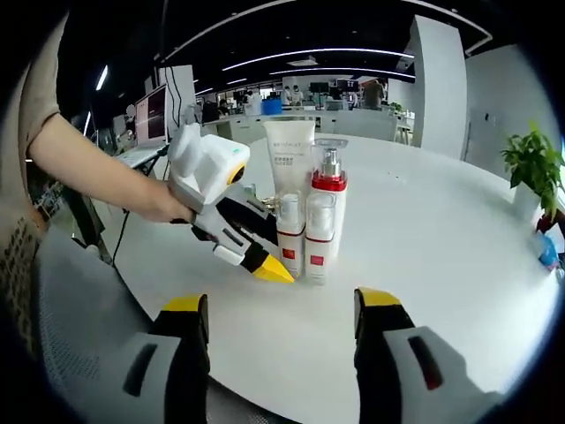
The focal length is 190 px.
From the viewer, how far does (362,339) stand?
0.215 ft

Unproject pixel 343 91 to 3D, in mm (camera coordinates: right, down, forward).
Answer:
(1607, -3073, 3848)

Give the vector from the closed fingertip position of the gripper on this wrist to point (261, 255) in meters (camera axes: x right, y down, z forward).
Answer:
(-0.032, -0.008, 0.068)

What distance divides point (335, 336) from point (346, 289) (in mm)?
66

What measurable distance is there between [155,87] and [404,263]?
0.903 metres

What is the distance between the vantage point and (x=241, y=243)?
0.194 meters

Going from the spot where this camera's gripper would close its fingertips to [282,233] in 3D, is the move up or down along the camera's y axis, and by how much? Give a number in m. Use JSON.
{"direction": "up", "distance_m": 0.032}

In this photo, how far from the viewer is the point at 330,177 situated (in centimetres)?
18.7

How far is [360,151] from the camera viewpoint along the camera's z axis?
70.1cm

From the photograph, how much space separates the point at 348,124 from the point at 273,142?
1.146 meters

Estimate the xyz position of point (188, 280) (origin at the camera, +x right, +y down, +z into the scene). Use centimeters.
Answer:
(-13.9, 10.4, 24.0)

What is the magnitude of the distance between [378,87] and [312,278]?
421.6cm

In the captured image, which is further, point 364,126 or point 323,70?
point 323,70

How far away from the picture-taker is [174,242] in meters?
0.315

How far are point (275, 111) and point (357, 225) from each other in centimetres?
277.3

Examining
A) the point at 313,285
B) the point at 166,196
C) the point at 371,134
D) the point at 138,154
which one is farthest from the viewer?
the point at 371,134

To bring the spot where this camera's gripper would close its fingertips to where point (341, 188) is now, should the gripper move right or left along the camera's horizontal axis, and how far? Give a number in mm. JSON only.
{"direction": "right", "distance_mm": 51}

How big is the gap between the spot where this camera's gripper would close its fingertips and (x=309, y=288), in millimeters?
107

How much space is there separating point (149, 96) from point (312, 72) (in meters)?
5.170

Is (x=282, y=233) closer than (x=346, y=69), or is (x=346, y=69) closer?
(x=282, y=233)

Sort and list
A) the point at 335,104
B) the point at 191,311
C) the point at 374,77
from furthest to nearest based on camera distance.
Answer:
the point at 374,77
the point at 335,104
the point at 191,311

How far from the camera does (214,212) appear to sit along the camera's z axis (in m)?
0.190

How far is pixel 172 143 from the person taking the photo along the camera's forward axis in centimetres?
14.2

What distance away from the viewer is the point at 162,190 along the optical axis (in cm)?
17.5

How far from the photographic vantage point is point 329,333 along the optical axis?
166mm

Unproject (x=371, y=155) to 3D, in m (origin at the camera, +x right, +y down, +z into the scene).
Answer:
(0.355, -0.218, 0.649)

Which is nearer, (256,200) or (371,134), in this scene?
(256,200)
